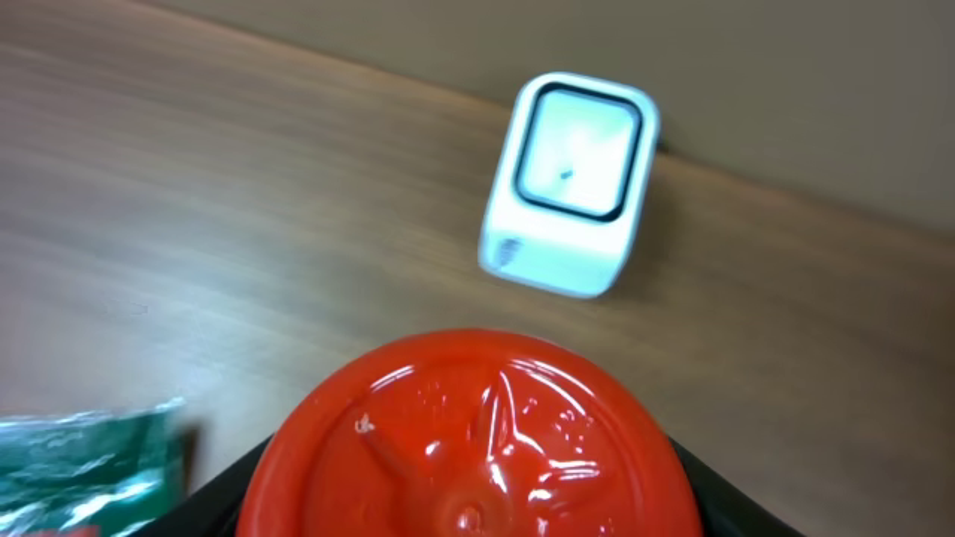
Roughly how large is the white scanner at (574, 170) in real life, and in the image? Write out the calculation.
True size: about 14.3 cm
Endpoints: (543, 289), (598, 80)
Size in pixels = sqrt((598 - 543)^2 + (289 - 80)^2) = 216 px
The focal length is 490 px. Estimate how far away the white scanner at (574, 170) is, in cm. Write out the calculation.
Distance from the camera = focal length * true size / size in pixels = 490 * 14.3 / 216 = 32.4 cm
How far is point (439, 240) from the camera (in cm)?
36.1
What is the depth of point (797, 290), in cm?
35.2
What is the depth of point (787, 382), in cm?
32.2
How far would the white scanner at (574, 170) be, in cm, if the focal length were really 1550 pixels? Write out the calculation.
Distance from the camera = focal length * true size / size in pixels = 1550 * 14.3 / 216 = 102.6 cm
